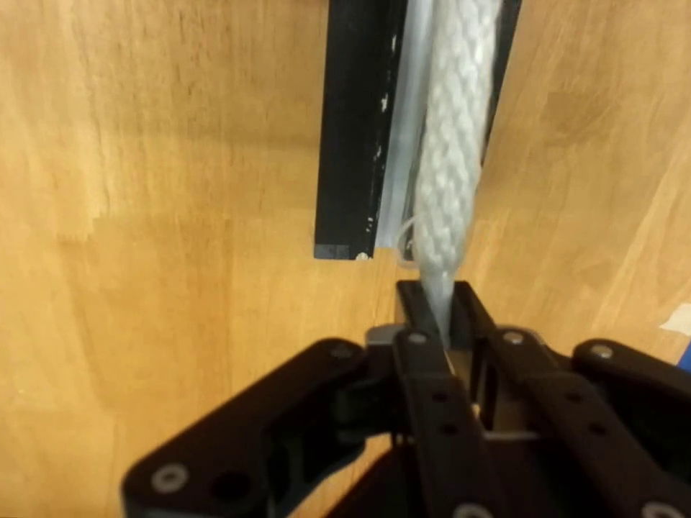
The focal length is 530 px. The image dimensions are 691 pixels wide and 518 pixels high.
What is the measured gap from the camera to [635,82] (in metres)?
0.26

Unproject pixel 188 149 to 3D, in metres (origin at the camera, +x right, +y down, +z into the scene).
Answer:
(-0.080, -0.056, 0.270)

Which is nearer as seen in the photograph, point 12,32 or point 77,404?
point 12,32

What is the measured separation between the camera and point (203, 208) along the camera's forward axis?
0.943 ft

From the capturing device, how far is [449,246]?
0.508 ft

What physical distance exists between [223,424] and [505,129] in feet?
0.74

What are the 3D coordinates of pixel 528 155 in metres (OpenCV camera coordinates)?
(0.096, -0.055, 0.278)

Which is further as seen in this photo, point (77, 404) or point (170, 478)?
point (77, 404)

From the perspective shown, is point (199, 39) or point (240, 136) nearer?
point (199, 39)

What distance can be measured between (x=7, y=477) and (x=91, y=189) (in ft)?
0.88

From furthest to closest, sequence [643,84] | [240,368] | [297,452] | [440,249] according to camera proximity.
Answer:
[240,368] → [643,84] → [440,249] → [297,452]

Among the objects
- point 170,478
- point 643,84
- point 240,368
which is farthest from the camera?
point 240,368

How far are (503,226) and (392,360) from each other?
0.20m

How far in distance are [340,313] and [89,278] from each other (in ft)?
0.49

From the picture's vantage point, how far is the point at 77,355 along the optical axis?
1.112 ft

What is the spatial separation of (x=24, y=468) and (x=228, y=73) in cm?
34.3

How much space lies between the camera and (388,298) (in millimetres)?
325

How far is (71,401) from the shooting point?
1.183ft

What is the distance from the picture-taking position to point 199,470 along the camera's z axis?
8.5cm

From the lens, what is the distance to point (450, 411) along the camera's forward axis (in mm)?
93

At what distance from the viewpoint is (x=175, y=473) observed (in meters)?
0.08

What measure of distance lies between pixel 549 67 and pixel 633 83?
1.72 inches

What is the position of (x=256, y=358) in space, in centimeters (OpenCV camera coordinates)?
(-5.8, 6.6, 34.6)
